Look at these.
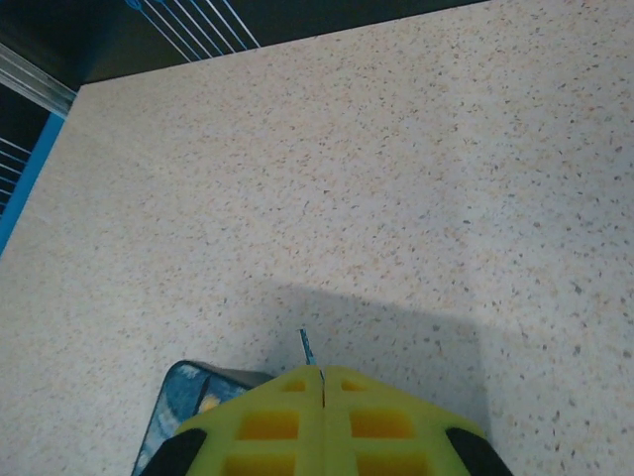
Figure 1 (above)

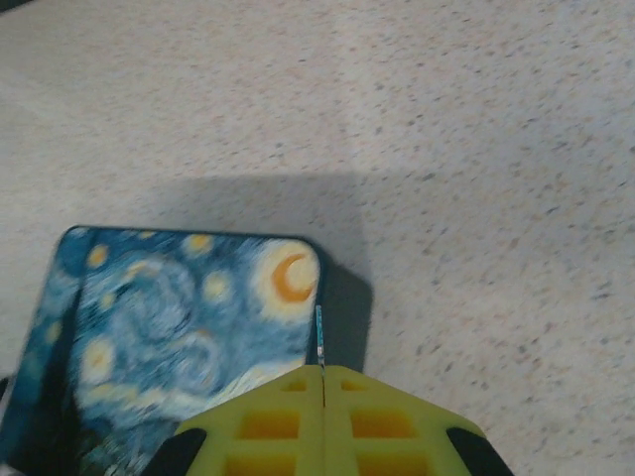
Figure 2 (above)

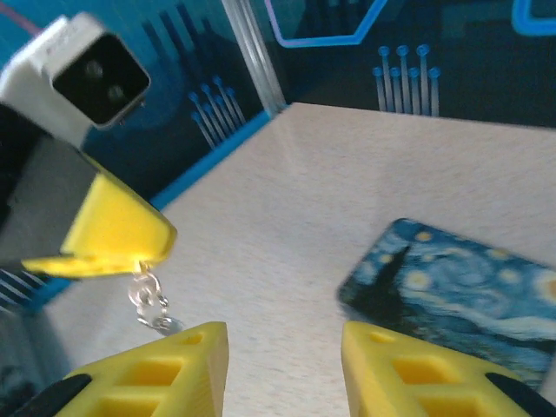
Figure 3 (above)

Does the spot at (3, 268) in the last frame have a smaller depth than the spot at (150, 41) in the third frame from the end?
yes
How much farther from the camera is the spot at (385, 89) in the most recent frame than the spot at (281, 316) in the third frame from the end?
38.4 centimeters
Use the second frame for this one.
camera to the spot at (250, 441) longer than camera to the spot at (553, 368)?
no
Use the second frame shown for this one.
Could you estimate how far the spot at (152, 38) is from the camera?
approx. 37.8 centimeters
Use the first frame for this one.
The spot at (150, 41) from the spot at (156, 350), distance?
approx. 36.4 centimeters
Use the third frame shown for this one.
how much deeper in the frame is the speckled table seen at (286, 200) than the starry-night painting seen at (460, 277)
approx. 28.9 centimeters
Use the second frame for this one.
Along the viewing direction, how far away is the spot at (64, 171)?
approx. 37.7 centimeters
